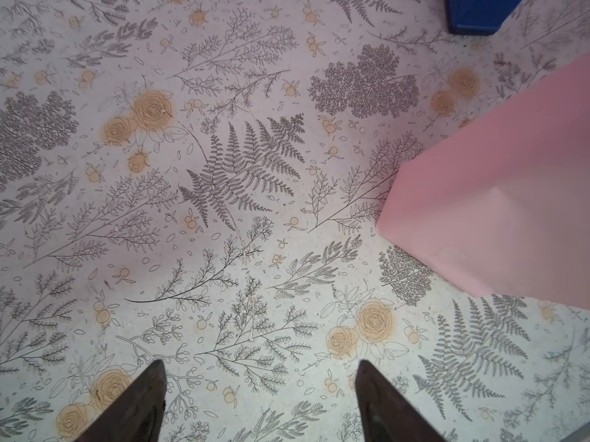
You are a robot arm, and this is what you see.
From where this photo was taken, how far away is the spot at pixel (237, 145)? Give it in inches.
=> 10.5 inches
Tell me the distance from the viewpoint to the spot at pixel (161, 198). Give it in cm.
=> 24.2 centimeters
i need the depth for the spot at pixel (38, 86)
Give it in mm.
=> 235 millimeters
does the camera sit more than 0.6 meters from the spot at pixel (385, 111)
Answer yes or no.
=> no
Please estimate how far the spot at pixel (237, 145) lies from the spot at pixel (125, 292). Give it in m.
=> 0.180 meters
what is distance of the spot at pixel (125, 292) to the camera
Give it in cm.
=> 22.0 centimeters
